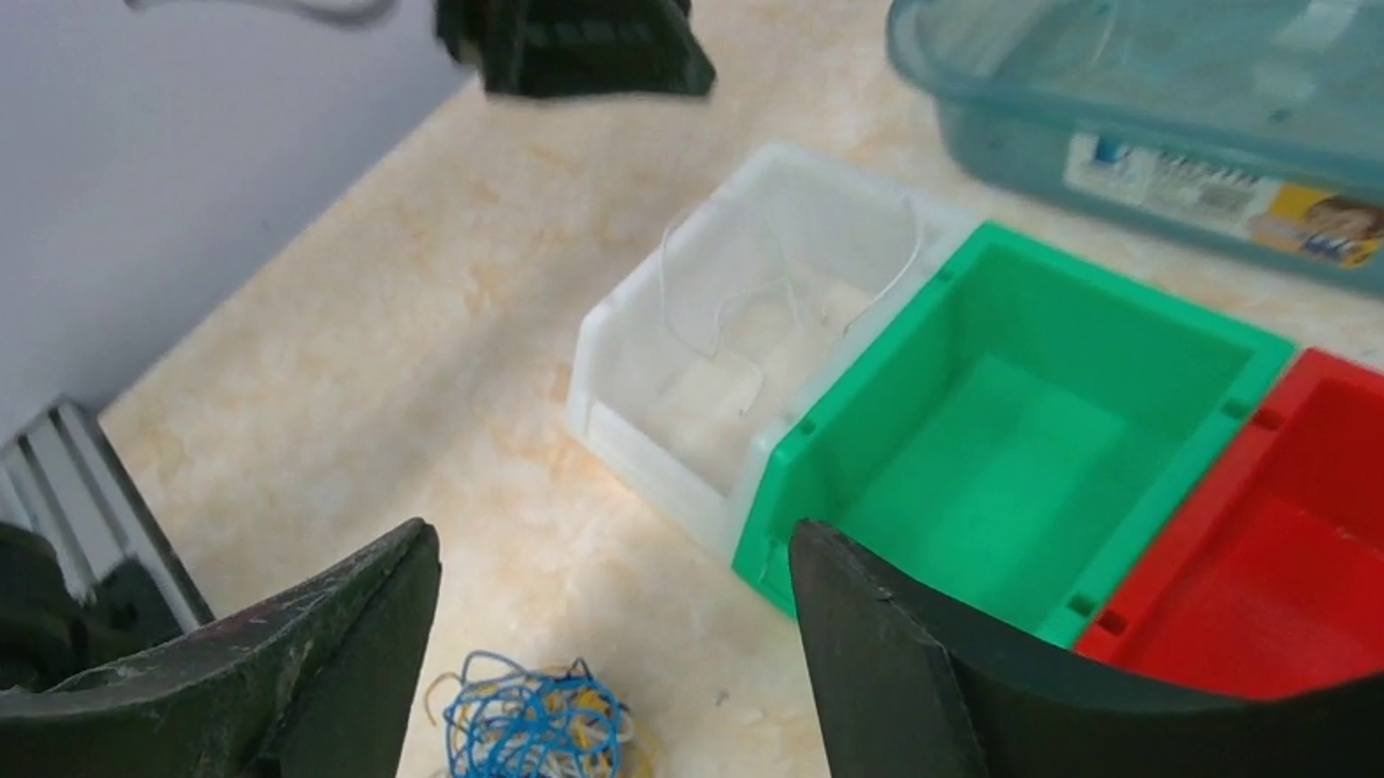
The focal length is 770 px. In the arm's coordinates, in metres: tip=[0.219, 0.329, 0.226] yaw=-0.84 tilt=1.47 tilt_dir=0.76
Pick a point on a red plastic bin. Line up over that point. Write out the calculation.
Red plastic bin: at (1243, 616)
Going straight down, the gripper lands at: (779, 753)
Gap right in the image ~ 0.183 m
Gap up in the image ~ 0.036 m
Image right, in the arm's axes = (cos(yaw), sin(yaw)) = (cos(-0.84), sin(-0.84)) = (0.667, -0.745)
Image up, in the arm's axes = (-sin(yaw), cos(yaw)) = (0.745, 0.667)
Move = gap right * image right + gap up * image up = 0.183 * (0.667, -0.745) + 0.036 * (0.745, 0.667) = (0.149, -0.112) m
Target = tip + move = (0.219, 0.329) + (0.149, -0.112) = (0.368, 0.217) m
Length of the move = sqrt(0.149**2 + (-0.112)**2) = 0.186 m
Lined up already (within 0.02 m)? 0.186 >= 0.02, so no
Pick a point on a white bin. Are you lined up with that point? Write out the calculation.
White bin: at (738, 321)
Going straight down, the gripper lands at: (779, 753)
Gap right in the image ~ 0.002 m
Gap up in the image ~ 0.227 m
Image right, in the arm's axes = (cos(yaw), sin(yaw)) = (cos(-0.84), sin(-0.84)) = (0.667, -0.745)
Image up, in the arm's axes = (-sin(yaw), cos(yaw)) = (0.745, 0.667)
Move = gap right * image right + gap up * image up = 0.002 * (0.667, -0.745) + 0.227 * (0.745, 0.667) = (0.170, 0.150) m
Target = tip + move = (0.219, 0.329) + (0.170, 0.150) = (0.389, 0.479) m
Length of the move = sqrt(0.170**2 + 0.150**2) = 0.227 m
Lined up (within 0.02 m)? 0.227 >= 0.02, so no
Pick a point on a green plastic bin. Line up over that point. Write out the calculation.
Green plastic bin: at (1014, 436)
Going straight down, the gripper lands at: (779, 753)
Gap right in the image ~ 0.124 m
Gap up in the image ~ 0.128 m
Image right, in the arm's axes = (cos(yaw), sin(yaw)) = (cos(-0.84), sin(-0.84)) = (0.667, -0.745)
Image up, in the arm's axes = (-sin(yaw), cos(yaw)) = (0.745, 0.667)
Move = gap right * image right + gap up * image up = 0.124 * (0.667, -0.745) + 0.128 * (0.745, 0.667) = (0.178, -0.007) m
Target = tip + move = (0.219, 0.329) + (0.178, -0.007) = (0.397, 0.322) m
Length of the move = sqrt(0.178**2 + (-0.007)**2) = 0.178 m
Lined up already (within 0.02 m)? 0.178 >= 0.02, so no
